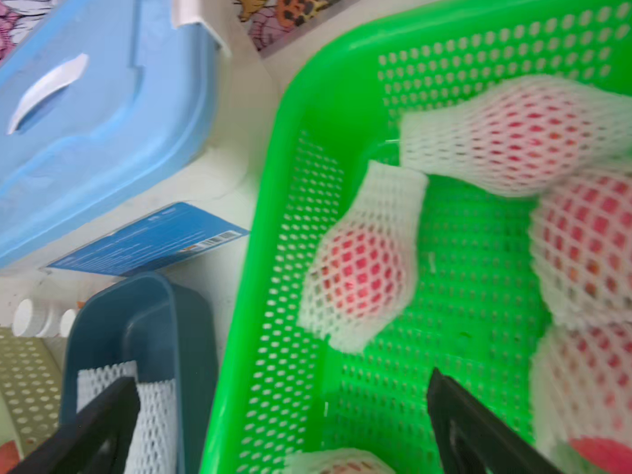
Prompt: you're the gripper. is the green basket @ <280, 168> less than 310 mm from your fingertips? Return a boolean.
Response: true

